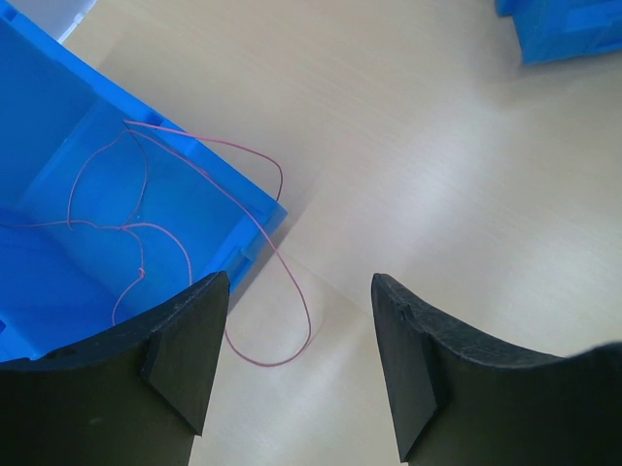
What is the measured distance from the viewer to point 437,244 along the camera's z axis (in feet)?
0.918

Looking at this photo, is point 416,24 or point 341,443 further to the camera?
point 416,24

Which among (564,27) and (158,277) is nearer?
(564,27)

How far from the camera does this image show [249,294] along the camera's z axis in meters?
0.297

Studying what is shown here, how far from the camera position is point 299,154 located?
1.017ft

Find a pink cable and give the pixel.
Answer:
(281, 173)

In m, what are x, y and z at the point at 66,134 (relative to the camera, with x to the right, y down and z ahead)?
(-0.224, -0.094, 0.341)

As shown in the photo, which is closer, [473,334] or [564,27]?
[473,334]

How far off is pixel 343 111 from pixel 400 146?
56mm

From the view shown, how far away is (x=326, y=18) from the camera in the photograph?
32.8 cm

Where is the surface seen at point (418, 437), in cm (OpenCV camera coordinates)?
(2.4, 4.6, 8.7)

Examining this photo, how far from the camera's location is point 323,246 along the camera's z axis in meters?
0.294

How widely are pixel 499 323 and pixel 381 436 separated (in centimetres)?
11.4

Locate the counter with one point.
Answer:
(437, 146)

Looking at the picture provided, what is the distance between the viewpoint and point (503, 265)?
270 millimetres

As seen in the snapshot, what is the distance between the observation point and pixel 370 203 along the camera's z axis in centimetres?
29.3

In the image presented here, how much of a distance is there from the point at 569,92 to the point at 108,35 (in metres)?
0.409

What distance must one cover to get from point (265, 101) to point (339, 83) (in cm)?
6.4

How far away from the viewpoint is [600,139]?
0.898 feet
